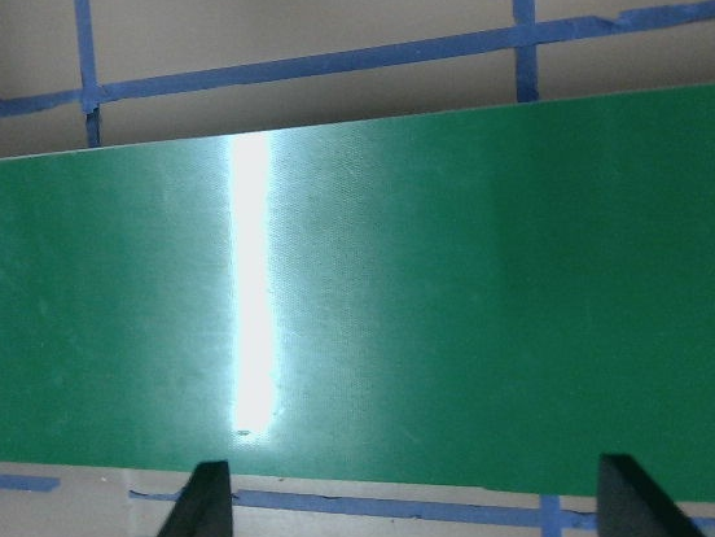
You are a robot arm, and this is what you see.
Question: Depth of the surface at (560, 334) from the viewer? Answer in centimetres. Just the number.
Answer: 22.3

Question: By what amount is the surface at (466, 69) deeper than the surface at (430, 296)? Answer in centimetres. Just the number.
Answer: 5.0

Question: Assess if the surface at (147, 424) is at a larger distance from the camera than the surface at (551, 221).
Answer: Yep

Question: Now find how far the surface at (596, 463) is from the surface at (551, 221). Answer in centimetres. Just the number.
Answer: 9.3

